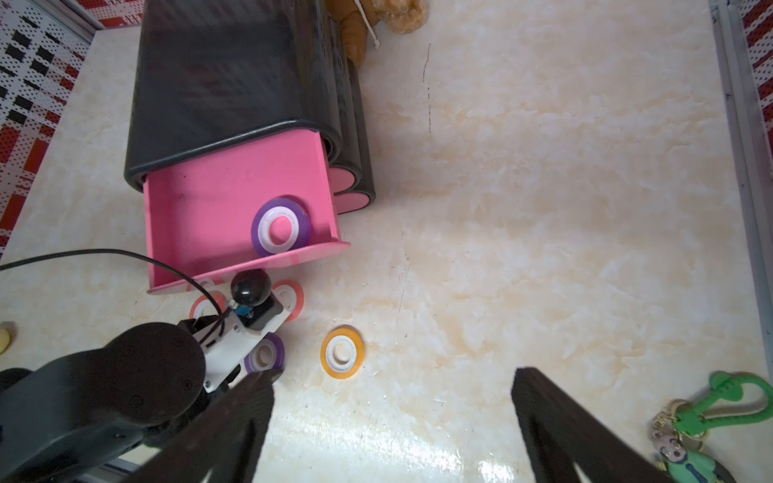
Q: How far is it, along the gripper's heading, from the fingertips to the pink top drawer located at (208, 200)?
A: 19.0 cm
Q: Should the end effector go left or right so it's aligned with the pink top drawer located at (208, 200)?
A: left
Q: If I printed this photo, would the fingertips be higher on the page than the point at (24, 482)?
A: yes
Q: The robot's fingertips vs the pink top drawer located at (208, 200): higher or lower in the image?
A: lower
